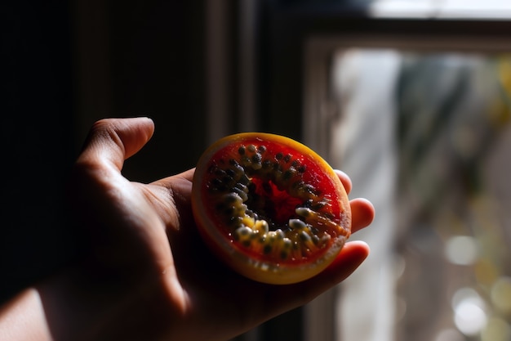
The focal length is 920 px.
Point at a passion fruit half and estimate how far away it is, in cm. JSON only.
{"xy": [270, 208], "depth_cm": 43.0}
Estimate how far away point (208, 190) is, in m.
0.41
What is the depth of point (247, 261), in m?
0.39
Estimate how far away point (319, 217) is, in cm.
41.3
